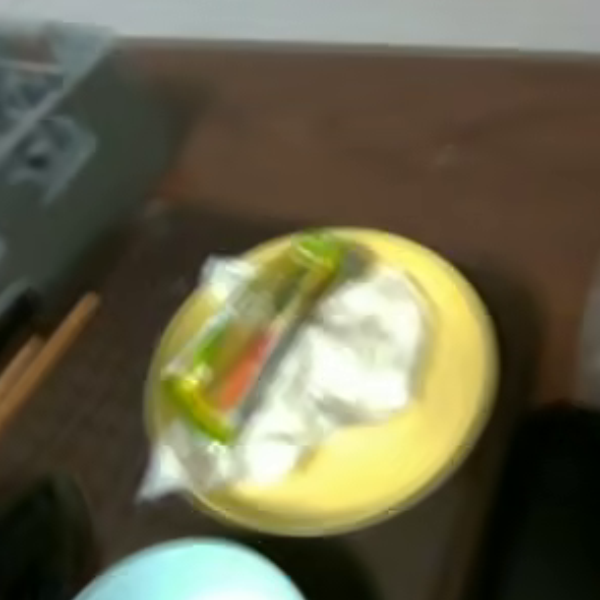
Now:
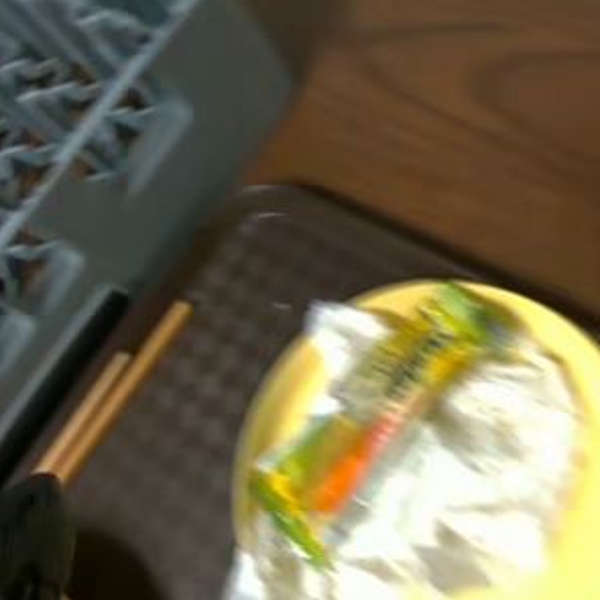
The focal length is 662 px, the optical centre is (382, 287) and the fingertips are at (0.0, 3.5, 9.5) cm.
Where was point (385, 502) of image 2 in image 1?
[278, 389]
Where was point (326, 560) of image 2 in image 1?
[233, 441]
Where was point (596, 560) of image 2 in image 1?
[449, 395]
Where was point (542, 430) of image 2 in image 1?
[397, 318]
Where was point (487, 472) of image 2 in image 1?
[356, 353]
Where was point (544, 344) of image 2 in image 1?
[392, 265]
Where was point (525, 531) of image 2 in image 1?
[392, 387]
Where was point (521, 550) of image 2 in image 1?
[390, 400]
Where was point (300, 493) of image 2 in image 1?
[207, 391]
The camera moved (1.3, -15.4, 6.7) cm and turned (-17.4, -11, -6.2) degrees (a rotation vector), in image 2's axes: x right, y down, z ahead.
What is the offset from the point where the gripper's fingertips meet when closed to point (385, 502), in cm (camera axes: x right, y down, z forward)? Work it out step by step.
In image 1: (278, 389)
Lens distortion: small
Without the rotation = (278, 389) rotated by (17.4, 11, 6.2) degrees = (407, 181)
Parallax in y = 181 - 502 = -321 px
Pixels from centre = 181 - 287 = -106 px
Depth = (focal length · move down - pixels from centre · move ahead) / parallax = (662 · (-15.4) - (-106) · 6.7) / (-321) = (-10194.8 - (-710.2)) / (-321) = -9484.6 / (-321) = 29.5 cm
Right of the camera = (x - centre x) · depth / focal length = (385 - 382) · 29.5 / 662 = 0.1 cm
Down from the camera = (y - centre y) · depth / focal length = (502 - 287) · 29.5 / 662 = 9.6 cm
From the fingertips = (right, down, depth) - fingertips = (0.1, 9.6, 29.5) - (0.0, 3.5, 9.5) = (0.1, 6.1, 20.0) cm
Between the fingers? no
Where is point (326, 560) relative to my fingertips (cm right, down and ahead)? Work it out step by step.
In image 1: (233, 441)
Lens distortion: small
Without the rotation = (233, 441) rotated by (17.4, 11, 6.2) degrees = (361, 226)
Parallax in y = 226 - 560 = -334 px
Pixels from centre = 226 - 287 = -61 px
Depth = (focal length · move down - pixels from centre · move ahead) / parallax = (662 · (-15.4) - (-61) · 6.7) / (-334) = (-10194.8 - (-408.7)) / (-334) = -9786.1 / (-334) = 29.3 cm
Right of the camera = (x - centre x) · depth / focal length = (326 - 382) · 29.3 / 662 = -2.5 cm
Down from the camera = (y - centre y) · depth / focal length = (560 - 287) · 29.3 / 662 = 12.1 cm
From the fingertips = (right, down, depth) - fingertips = (-2.5, 12.1, 29.3) - (0.0, 3.5, 9.5) = (-2.5, 8.6, 19.8) cm
Between the fingers? no
